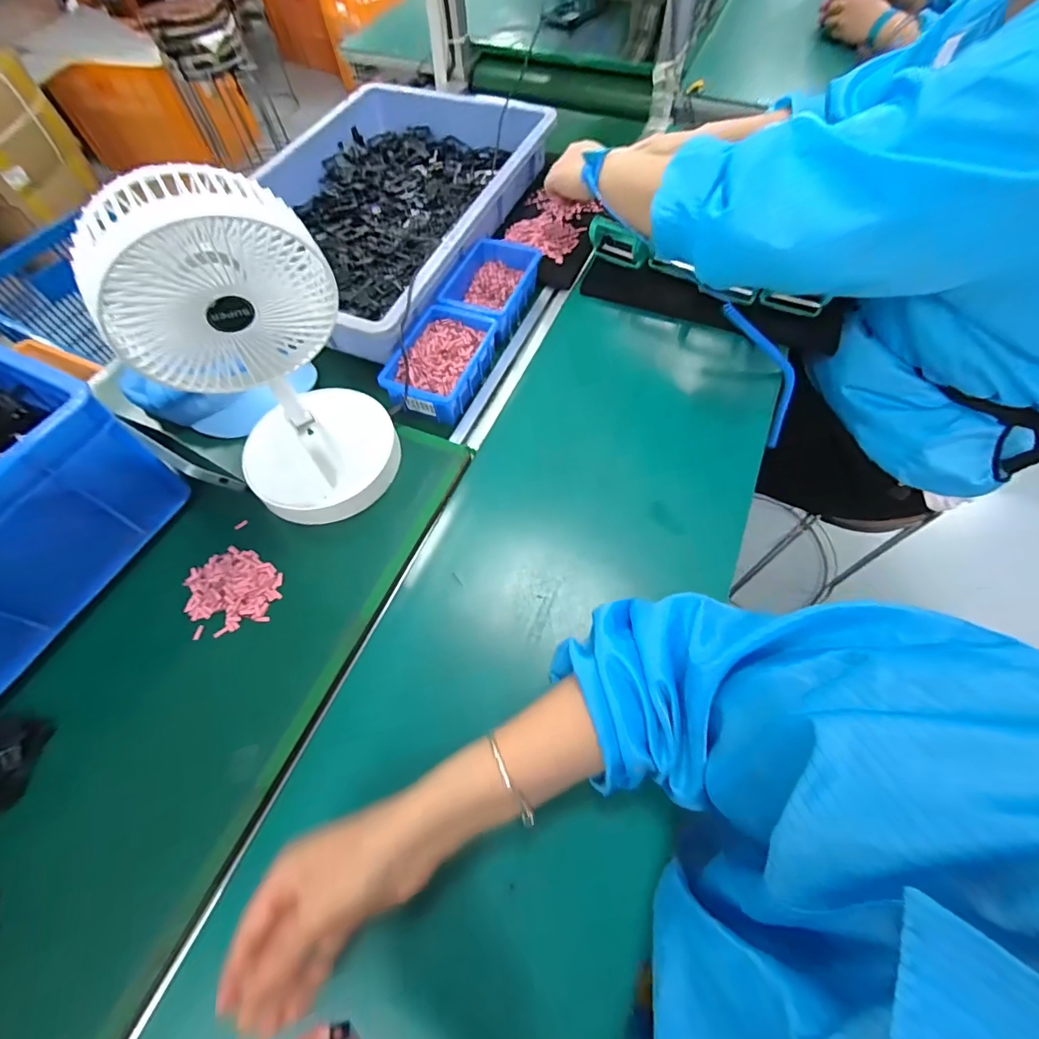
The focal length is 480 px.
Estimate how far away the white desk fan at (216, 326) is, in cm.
41.6
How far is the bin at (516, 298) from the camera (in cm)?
66.7
